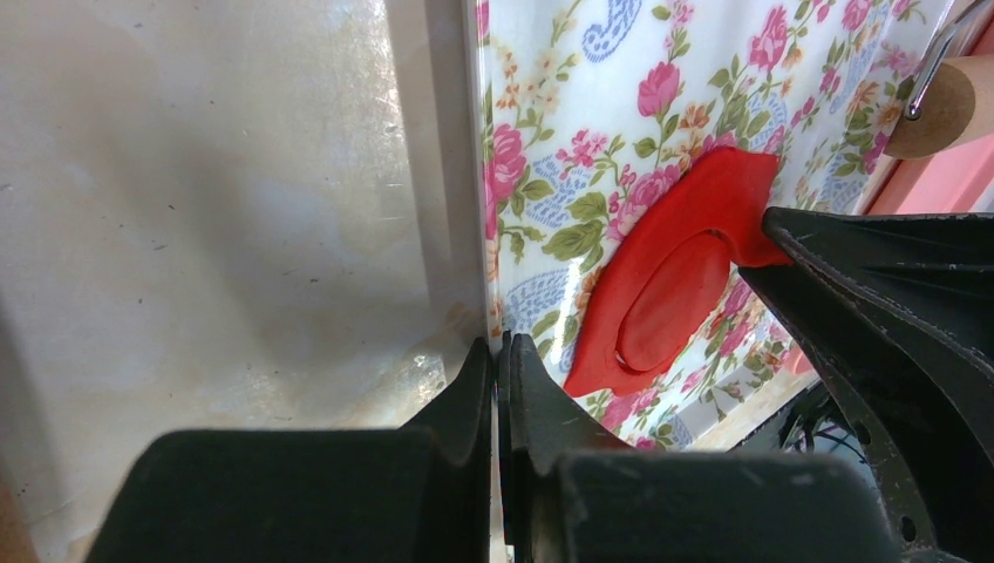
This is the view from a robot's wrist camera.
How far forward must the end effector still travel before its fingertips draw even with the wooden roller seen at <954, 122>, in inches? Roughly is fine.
4 inches
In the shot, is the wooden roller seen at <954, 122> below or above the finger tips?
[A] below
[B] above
B
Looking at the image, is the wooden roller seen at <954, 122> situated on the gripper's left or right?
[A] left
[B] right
B
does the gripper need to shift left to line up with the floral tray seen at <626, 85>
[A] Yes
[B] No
B
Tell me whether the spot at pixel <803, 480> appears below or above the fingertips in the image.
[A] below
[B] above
A
